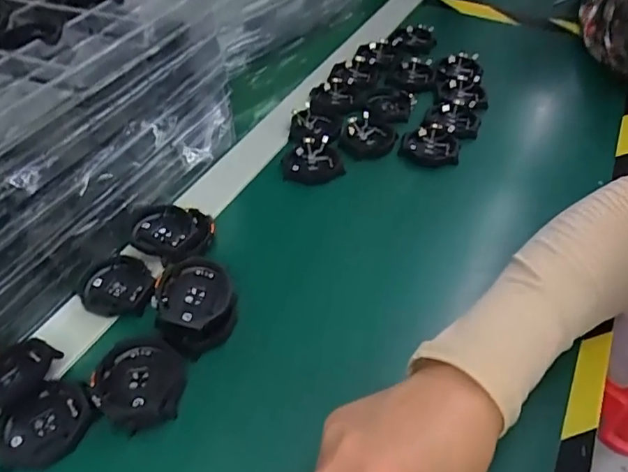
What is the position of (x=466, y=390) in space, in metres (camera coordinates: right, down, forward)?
(0.073, 0.074, 0.248)

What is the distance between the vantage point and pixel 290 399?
1.879 feet

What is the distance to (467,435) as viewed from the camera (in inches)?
9.22

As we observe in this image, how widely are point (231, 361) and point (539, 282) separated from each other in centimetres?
36.4

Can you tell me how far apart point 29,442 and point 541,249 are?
1.050 ft

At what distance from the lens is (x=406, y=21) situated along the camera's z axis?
89.0 centimetres

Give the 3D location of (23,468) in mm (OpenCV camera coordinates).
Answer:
(-159, 127, 282)

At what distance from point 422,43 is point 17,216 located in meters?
0.537

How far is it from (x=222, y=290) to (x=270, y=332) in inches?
8.59

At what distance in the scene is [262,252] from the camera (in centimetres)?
50.9

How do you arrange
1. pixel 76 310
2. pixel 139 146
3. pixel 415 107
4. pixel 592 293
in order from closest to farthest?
pixel 592 293, pixel 76 310, pixel 139 146, pixel 415 107

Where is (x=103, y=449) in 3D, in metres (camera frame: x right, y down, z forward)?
(-0.120, 0.122, 0.293)

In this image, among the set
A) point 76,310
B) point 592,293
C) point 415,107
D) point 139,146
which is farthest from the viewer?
point 415,107

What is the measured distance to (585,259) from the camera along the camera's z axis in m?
0.295

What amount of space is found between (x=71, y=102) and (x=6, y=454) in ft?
0.701

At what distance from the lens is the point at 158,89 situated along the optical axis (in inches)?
15.89

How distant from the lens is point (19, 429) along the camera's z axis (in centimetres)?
29.9

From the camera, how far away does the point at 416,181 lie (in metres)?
0.471

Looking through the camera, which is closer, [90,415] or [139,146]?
[90,415]

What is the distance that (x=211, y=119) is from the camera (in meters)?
0.462

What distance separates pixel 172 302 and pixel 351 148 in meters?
0.235

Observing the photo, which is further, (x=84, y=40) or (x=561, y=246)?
(x=84, y=40)
